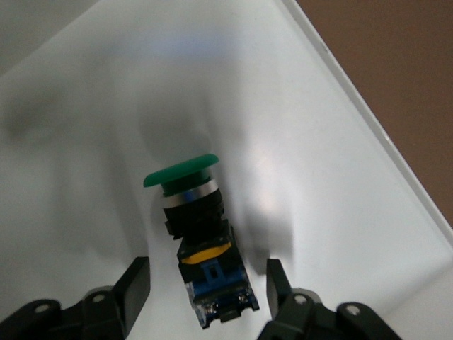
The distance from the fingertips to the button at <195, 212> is 2.1 inches.
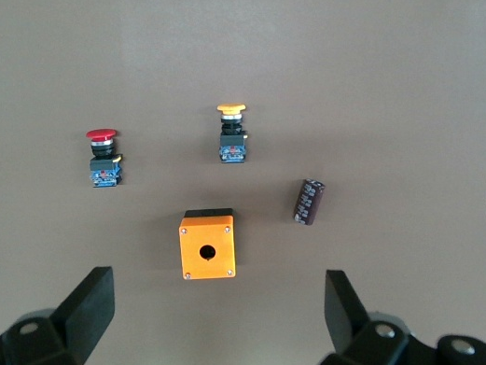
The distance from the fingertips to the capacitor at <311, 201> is 14.2 inches.
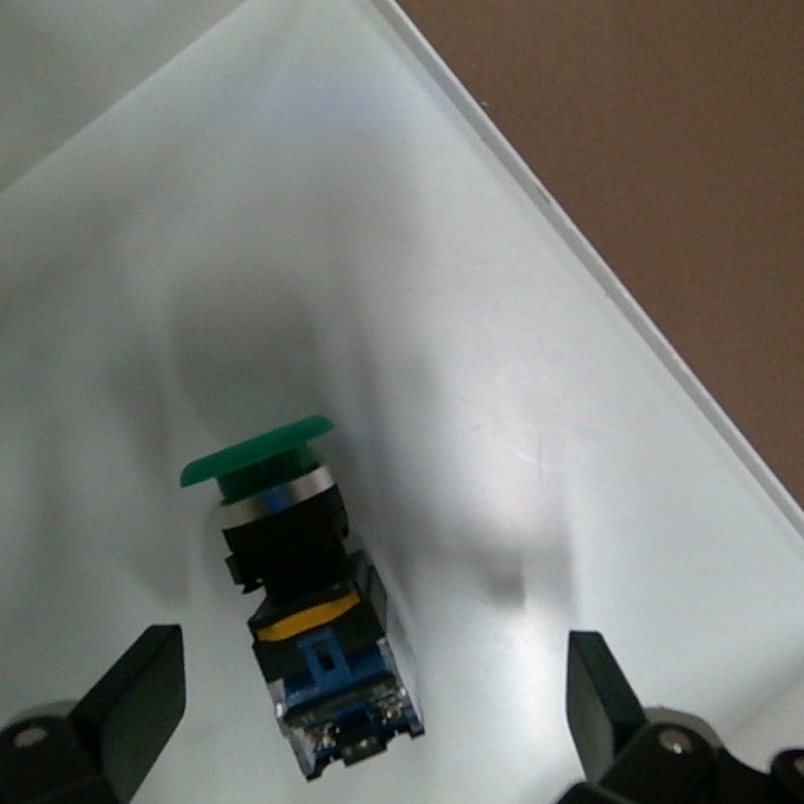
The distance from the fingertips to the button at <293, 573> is 1.3 inches.
